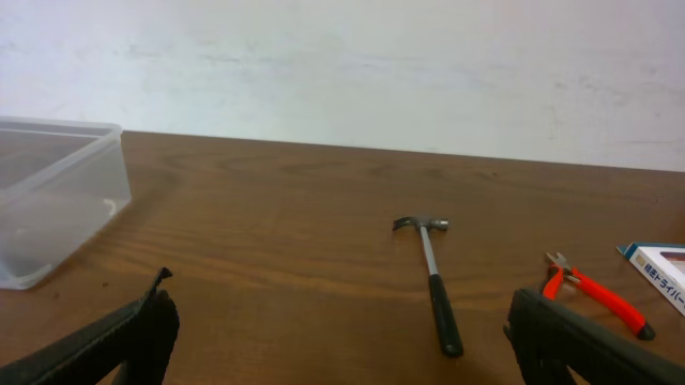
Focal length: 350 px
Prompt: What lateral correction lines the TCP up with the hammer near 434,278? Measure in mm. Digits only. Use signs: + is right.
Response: +91

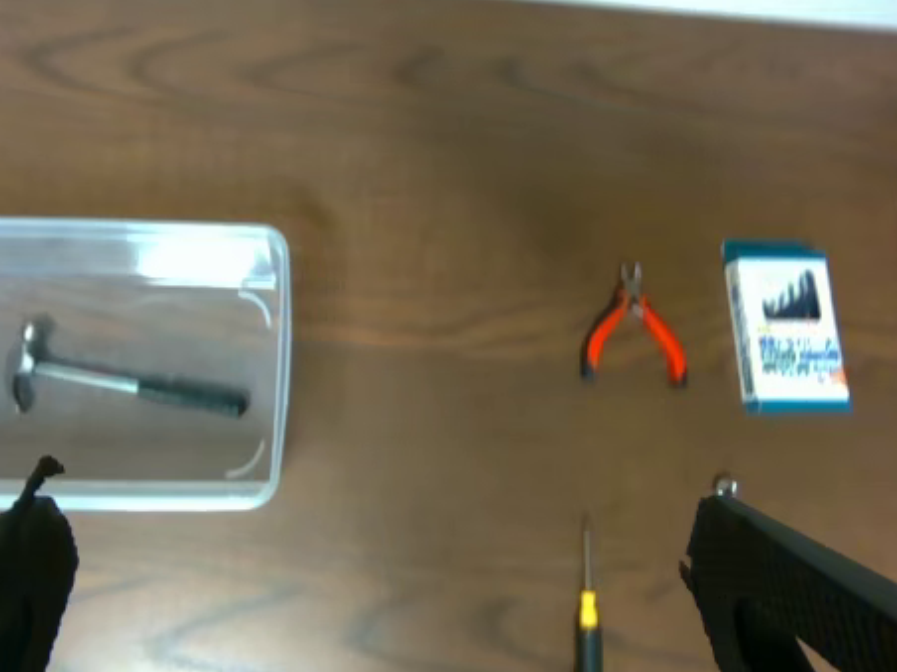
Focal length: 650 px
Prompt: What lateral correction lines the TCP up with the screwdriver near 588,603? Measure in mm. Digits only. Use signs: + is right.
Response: +154

